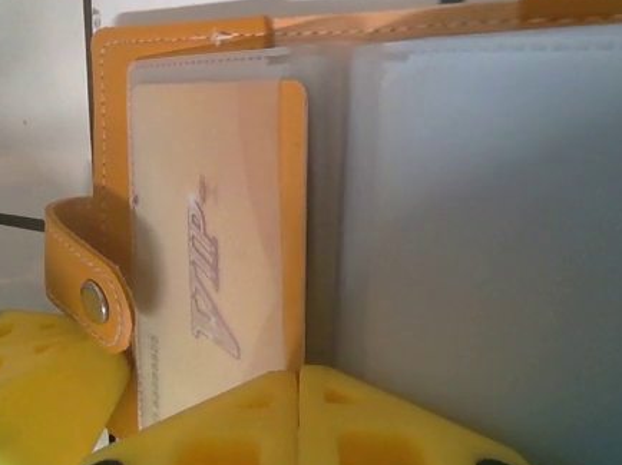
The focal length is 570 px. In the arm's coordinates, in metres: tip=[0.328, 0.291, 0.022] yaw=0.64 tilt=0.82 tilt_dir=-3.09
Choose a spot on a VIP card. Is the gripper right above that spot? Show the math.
VIP card: at (215, 272)
Spot straight below the gripper: (305, 397)
Error right in the image ≈ -0.021 m
Error up in the image ≈ 0.019 m
Image right, in the arm's axes = (cos(yaw), sin(yaw)) = (cos(0.64), sin(0.64)) = (0.802, 0.597)
Image up, in the arm's axes = (-sin(yaw), cos(yaw)) = (-0.597, 0.802)
Move = error right × image right + error up × image up = -0.021 × (0.802, 0.597) + 0.019 × (-0.597, 0.802) = (-0.028, 0.003) m
New position = tip + move = (0.328, 0.291) + (-0.028, 0.003) = (0.300, 0.294) m
Distance to move = √((-0.028)² + 0.003²) = 0.028 m
Lined up (within 0.02 m)? 0.028 ≥ 0.02, so no
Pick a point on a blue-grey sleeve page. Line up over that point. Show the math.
Blue-grey sleeve page: at (543, 258)
Spot straight below the gripper: (305, 397)
Error right in the image ≈ 0.039 m
Error up in the image ≈ 0.027 m
Image right, in the arm's axes = (cos(yaw), sin(yaw)) = (cos(0.64), sin(0.64)) = (0.802, 0.597)
Image up, in the arm's axes = (-sin(yaw), cos(yaw)) = (-0.597, 0.802)
Move = error right × image right + error up × image up = 0.039 × (0.802, 0.597) + 0.027 × (-0.597, 0.802) = (0.015, 0.045) m
New position = tip + move = (0.328, 0.291) + (0.015, 0.045) = (0.343, 0.336) m
Distance to move = √(0.015² + 0.045²) = 0.047 m
Already lined up (within 0.02 m)? 0.047 ≥ 0.02, so no
